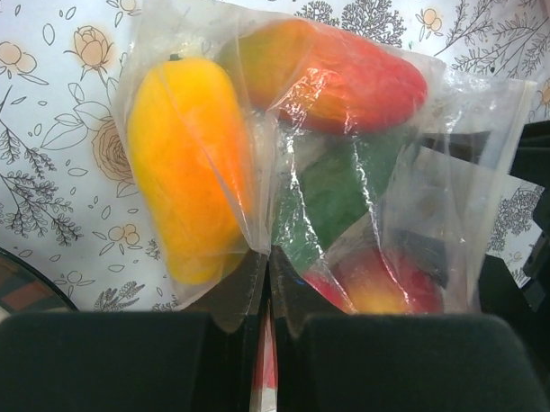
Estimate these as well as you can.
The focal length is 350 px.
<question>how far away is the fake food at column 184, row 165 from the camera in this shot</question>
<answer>about 164mm</answer>
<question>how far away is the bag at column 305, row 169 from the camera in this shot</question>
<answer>about 202mm</answer>
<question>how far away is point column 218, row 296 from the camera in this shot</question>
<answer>about 88mm</answer>
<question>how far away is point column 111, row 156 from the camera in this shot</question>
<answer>about 200mm</answer>
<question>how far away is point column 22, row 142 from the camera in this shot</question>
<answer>about 185mm</answer>
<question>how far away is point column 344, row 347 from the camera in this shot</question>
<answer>about 31mm</answer>
